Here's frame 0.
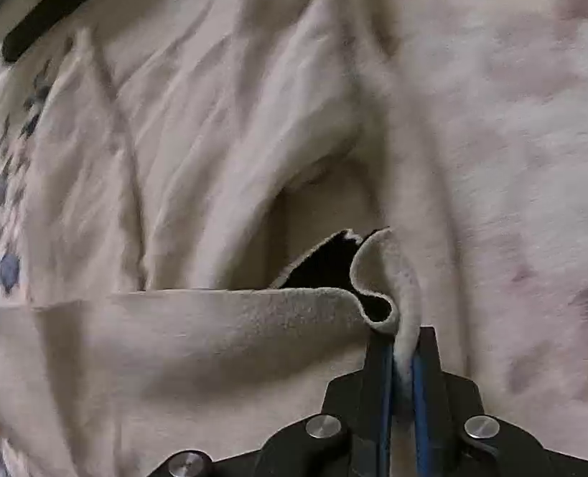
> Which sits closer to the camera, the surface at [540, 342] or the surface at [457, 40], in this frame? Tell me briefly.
Closer: the surface at [540, 342]
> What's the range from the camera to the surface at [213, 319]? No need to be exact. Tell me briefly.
About 139 mm.
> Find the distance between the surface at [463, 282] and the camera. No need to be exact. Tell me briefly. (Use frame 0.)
Looks like 164 mm.
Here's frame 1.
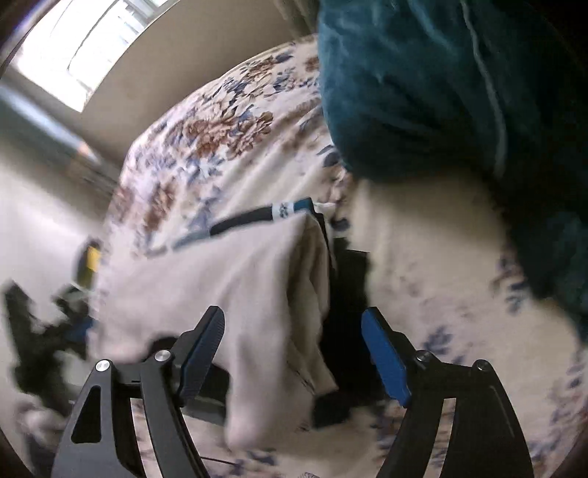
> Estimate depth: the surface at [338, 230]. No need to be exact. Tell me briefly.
About 316 mm.
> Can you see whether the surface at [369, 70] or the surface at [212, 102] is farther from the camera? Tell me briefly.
The more distant is the surface at [212, 102].
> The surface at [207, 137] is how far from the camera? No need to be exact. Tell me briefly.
The depth is 527 mm.
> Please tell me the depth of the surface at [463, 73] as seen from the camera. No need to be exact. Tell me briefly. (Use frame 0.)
The camera is 173 mm from the surface at [463, 73].
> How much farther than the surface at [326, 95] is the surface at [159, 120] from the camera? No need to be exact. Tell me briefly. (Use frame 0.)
The gap is 97 mm.
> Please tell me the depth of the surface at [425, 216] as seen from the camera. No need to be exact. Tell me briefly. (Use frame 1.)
263 mm from the camera.
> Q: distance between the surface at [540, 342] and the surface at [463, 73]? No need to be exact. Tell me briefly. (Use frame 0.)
Looks like 118 mm.
